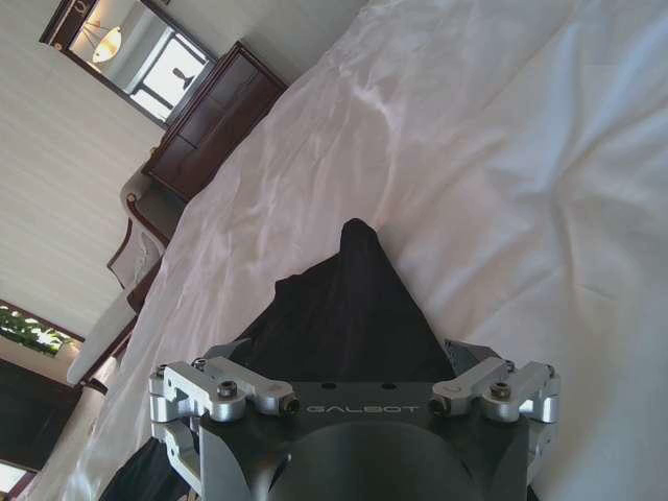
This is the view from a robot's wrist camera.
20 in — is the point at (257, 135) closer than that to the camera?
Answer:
nope
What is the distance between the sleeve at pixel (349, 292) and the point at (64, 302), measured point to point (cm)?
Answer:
The segment joining the sleeve at pixel (349, 292) and the point at (64, 302) has a length of 428.6 cm.
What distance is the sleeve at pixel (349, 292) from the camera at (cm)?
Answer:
Seen from the camera, the sleeve at pixel (349, 292) lies at a depth of 37.4 cm.
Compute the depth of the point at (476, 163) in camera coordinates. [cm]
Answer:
In camera coordinates, the point at (476, 163) has a depth of 36.1 cm.
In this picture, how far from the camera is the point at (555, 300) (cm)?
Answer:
In this image, the depth of the point at (555, 300) is roughly 23.6 cm.
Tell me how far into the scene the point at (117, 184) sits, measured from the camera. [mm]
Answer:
Seen from the camera, the point at (117, 184) lies at a depth of 3367 mm.
